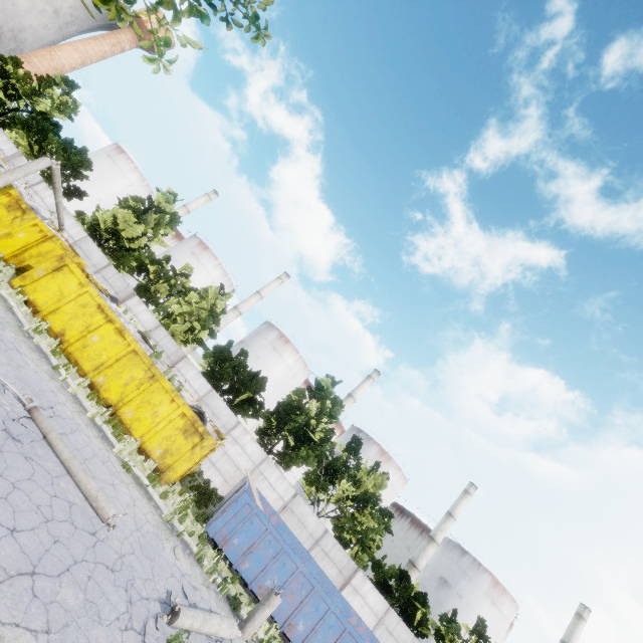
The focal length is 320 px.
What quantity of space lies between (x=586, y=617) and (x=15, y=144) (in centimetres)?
9326

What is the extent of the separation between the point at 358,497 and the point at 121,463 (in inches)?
609

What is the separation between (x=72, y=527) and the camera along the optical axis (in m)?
7.09

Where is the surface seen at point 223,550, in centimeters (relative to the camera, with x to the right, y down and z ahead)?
(-402, 937, 1318)

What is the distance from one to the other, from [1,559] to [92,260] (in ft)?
73.0

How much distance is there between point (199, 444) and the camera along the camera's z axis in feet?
45.6

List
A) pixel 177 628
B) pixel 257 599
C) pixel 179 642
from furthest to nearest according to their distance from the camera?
1. pixel 257 599
2. pixel 177 628
3. pixel 179 642

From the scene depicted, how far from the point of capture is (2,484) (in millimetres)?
6266

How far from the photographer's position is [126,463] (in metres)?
11.4

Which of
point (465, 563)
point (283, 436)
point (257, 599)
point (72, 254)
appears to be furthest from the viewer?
point (465, 563)

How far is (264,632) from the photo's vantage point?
1158cm

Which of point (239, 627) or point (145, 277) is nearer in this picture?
point (239, 627)

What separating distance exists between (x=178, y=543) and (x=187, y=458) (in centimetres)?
331

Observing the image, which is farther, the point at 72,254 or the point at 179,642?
the point at 72,254

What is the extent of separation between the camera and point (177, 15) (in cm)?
298

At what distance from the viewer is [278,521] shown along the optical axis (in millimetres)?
17562

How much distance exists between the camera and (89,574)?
6574mm

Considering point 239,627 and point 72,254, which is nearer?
point 239,627

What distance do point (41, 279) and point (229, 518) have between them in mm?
13741

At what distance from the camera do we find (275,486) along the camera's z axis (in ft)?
67.3

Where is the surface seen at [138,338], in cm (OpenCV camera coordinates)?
(-921, 83, 1616)

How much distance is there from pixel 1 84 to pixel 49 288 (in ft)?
90.7

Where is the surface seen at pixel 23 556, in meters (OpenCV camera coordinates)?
(-5.16, 4.06, 5.57)
